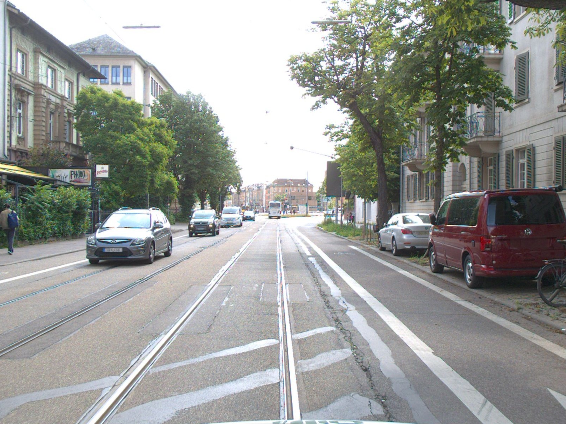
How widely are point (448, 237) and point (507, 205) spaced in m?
2.33

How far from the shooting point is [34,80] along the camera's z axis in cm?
3971

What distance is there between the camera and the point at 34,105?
39677mm

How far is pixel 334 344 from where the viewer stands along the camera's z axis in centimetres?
662

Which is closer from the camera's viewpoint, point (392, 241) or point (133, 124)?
point (392, 241)

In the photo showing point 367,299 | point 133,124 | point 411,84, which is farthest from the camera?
point 133,124

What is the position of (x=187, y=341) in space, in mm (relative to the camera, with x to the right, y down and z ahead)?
(-1127, 1457, 6745)

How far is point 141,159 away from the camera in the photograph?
39616mm

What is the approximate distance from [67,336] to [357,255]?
47.5 ft

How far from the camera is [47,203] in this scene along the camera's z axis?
2659 centimetres

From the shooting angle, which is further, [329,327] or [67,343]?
[329,327]

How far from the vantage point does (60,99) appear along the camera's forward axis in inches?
1720

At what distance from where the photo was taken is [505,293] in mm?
10851

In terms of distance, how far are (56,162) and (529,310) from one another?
31.8m

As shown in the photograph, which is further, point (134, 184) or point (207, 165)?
point (207, 165)

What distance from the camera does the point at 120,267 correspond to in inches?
601

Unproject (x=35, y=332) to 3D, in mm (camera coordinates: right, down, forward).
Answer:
(-3054, 1420, 7078)

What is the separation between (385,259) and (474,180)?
10.3 metres

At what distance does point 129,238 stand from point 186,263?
1.72m

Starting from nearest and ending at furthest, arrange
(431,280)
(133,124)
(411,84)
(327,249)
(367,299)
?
(367,299) → (431,280) → (411,84) → (327,249) → (133,124)

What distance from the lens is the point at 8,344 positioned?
644cm

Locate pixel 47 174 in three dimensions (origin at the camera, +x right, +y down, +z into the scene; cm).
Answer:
(-1440, -221, 3504)

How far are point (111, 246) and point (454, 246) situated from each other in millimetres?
9085
